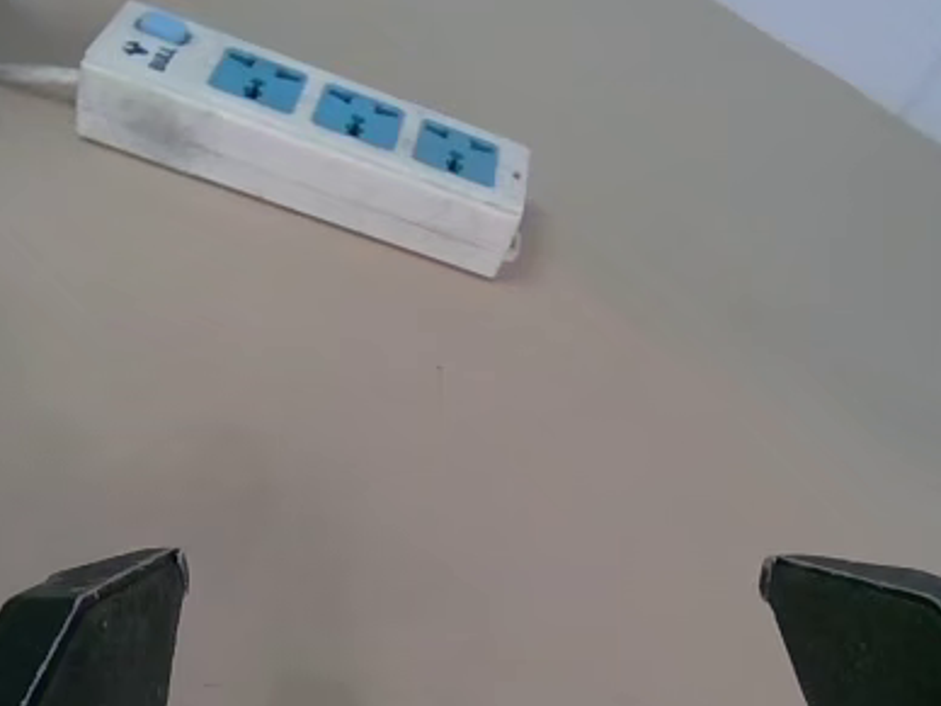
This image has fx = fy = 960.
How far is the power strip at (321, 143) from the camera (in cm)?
33.4
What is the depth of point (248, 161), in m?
0.352
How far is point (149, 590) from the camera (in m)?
0.092
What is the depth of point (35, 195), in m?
0.327
